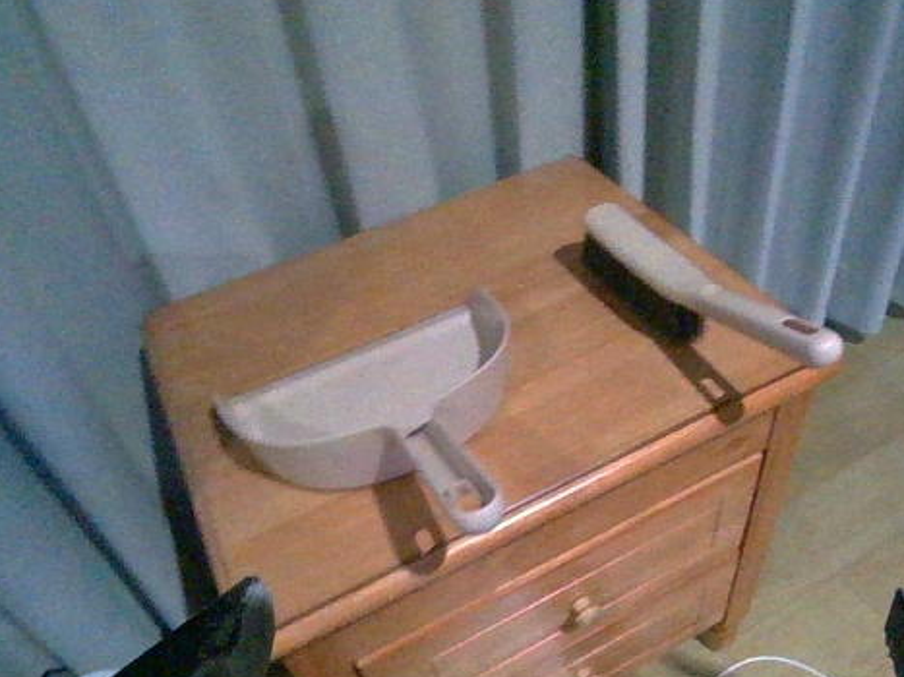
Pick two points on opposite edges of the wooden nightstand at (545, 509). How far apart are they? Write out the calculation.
True size ≈ 51.0 cm
Edge pixels: (375, 231), (638, 662)
Apparent size = √((638 - 375)² + (662 - 231)²) = 505 px
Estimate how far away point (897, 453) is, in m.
1.14
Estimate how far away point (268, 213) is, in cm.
73.0
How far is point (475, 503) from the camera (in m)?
0.49
